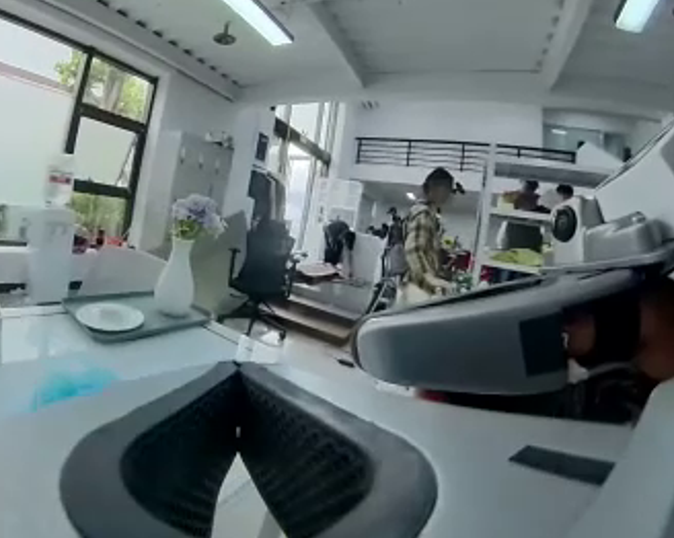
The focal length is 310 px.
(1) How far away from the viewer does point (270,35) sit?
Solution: Approximately 2.0m.
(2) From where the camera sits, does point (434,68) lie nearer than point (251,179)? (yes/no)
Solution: Yes
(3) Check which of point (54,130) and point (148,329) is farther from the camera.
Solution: Point (54,130).
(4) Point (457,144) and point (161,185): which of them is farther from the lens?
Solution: Point (457,144), I'd say.
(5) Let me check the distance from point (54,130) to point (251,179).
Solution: It comes to 2.7m.
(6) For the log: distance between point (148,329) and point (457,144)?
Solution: About 8.7m, straight-line.
